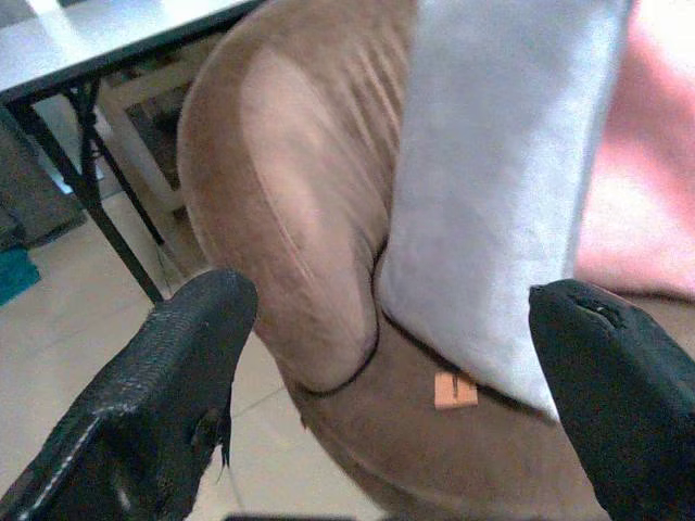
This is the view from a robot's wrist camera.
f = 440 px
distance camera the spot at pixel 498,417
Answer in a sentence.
From where the picture was taken, the spot at pixel 498,417 is about 19.2 inches away.
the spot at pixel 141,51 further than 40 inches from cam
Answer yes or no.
no
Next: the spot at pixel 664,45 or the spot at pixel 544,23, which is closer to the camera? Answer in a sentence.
From the camera's viewpoint, the closer of the spot at pixel 664,45 and the spot at pixel 544,23 is the spot at pixel 544,23.
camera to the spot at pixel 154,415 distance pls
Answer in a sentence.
Along the camera's viewing axis, the spot at pixel 154,415 is 2.3 inches out.
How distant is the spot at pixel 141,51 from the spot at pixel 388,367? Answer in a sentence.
The spot at pixel 388,367 and the spot at pixel 141,51 sit about 22.8 inches from each other.
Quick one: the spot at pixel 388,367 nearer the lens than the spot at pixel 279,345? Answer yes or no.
no
